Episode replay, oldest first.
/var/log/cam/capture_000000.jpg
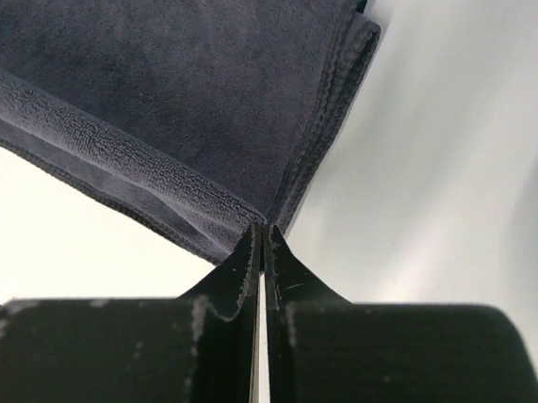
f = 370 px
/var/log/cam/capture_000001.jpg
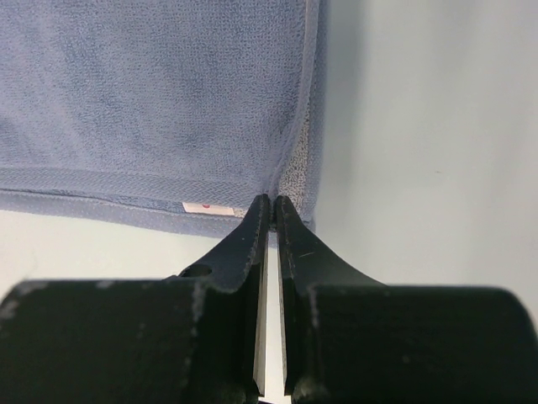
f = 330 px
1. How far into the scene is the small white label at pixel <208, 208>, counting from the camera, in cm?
19.0 cm
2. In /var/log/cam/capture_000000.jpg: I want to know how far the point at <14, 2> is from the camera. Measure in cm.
22.8 cm
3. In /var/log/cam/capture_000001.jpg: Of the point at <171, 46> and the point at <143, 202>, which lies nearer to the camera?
The point at <171, 46>
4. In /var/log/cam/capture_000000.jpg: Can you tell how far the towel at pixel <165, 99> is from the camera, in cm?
21.9 cm
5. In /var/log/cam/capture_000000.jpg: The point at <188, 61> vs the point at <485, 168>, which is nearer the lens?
The point at <485, 168>
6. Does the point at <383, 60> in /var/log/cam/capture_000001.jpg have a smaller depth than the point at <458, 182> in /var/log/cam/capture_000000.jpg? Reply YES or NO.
YES
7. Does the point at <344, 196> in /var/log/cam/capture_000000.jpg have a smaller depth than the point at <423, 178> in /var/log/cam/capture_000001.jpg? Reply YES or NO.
NO
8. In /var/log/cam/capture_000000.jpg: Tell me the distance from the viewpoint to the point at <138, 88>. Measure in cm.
22.2 cm
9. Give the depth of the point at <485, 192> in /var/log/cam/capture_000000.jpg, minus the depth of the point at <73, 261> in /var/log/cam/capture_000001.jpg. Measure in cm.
-5.7 cm
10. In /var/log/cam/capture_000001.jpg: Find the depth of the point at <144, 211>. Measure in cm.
20.3 cm
